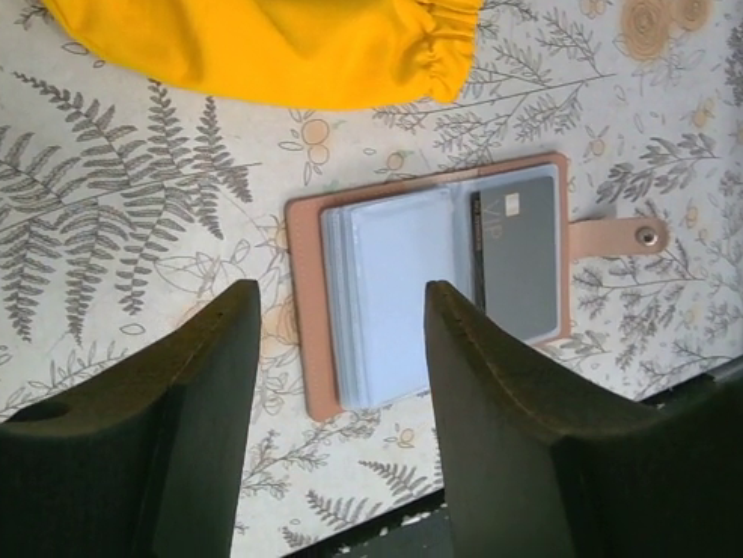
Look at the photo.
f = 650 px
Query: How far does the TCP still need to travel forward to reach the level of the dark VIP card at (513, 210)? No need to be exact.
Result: 0.13 m
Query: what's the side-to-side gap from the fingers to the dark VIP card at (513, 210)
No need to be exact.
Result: 0.08 m right
